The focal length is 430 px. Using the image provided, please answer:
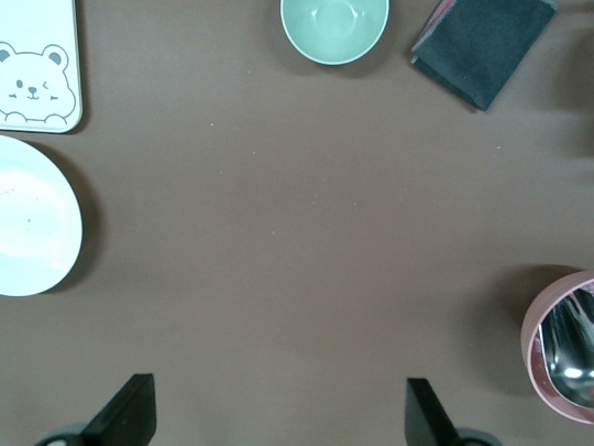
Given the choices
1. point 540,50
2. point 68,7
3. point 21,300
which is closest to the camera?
point 540,50

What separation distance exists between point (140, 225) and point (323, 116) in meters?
0.299

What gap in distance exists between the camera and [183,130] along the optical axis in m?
0.575

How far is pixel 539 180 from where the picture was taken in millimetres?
539

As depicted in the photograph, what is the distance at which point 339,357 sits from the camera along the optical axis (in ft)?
2.035

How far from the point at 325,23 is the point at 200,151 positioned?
0.227 m

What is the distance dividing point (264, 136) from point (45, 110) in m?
0.300

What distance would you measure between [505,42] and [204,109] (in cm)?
38.3

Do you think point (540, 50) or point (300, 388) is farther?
point (300, 388)

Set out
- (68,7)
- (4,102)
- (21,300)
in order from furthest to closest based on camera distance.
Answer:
(21,300)
(4,102)
(68,7)

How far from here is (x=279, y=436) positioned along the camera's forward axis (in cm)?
65.8

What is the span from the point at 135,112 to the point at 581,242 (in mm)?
619

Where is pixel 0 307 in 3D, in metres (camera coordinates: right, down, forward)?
(-0.456, 0.131, 0.663)

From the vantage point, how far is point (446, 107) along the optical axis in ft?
1.750

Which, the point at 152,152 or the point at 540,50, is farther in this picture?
the point at 152,152

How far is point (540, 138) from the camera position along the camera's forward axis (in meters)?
0.529

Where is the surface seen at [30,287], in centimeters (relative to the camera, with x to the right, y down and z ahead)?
(-38.1, 9.3, 61.6)

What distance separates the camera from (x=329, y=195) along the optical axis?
1.878ft

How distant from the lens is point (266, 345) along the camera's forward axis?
628 mm

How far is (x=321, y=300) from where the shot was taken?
60.5 cm

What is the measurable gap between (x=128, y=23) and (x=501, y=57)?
0.467 m

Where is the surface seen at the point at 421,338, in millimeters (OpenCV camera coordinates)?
(179, 166, 601)

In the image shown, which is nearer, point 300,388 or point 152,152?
point 152,152
